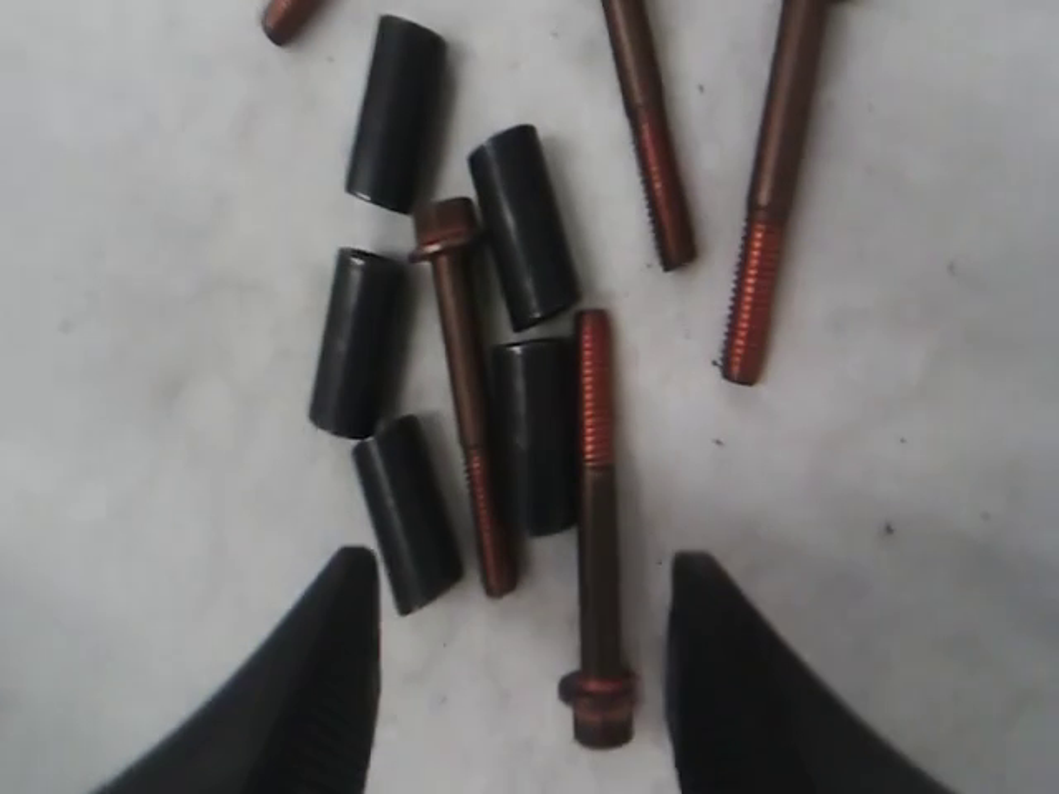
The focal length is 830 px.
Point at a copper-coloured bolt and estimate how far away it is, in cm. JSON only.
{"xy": [601, 690], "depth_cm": 16.4}
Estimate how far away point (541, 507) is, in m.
0.164
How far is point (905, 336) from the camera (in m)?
0.149
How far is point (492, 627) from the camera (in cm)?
18.2
